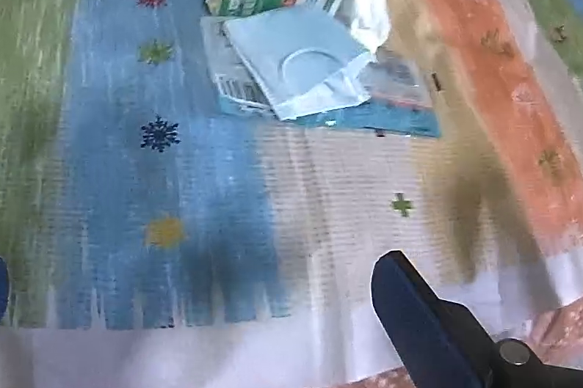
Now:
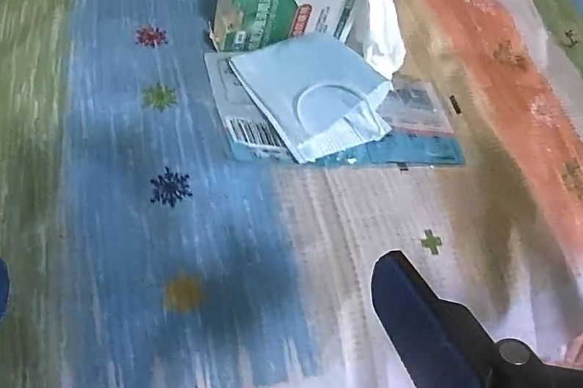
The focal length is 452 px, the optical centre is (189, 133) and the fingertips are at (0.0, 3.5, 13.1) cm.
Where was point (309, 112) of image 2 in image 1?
[293, 75]
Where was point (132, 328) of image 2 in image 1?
[115, 261]
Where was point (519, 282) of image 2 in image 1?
[487, 254]
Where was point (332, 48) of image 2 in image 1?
[320, 18]
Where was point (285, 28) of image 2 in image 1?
out of view
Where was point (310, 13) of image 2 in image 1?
out of view
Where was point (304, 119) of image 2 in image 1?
[288, 81]
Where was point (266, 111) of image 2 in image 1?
[253, 72]
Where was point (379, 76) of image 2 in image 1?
[361, 47]
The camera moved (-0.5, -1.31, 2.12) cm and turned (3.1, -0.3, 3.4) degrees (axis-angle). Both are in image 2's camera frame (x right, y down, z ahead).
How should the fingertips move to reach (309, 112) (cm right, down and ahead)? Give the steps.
Same point in image 1: (293, 75)
Lens distortion: too large to triangulate
Depth by eye ≈ 25.6 cm
Right of the camera ≈ 7.0 cm
Down from the camera ≈ -1.2 cm
From the fingertips = (right, down, depth) − fingertips = (7.0, -1.2, 25.6) − (0.0, 3.5, 13.1) = (7.0, -4.7, 12.5) cm
Is that point where the fingertips would close? no
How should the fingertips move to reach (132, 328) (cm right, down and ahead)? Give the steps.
Same point in image 1: (115, 261)
Lens distortion: too large to triangulate
Depth by eye ≈ 19.9 cm
Right of the camera ≈ -2.7 cm
Down from the camera ≈ 9.3 cm
From the fingertips = (right, down, depth) − fingertips = (-2.7, 9.3, 19.9) − (0.0, 3.5, 13.1) = (-2.7, 5.8, 6.8) cm
Is that point where the fingertips would close? no
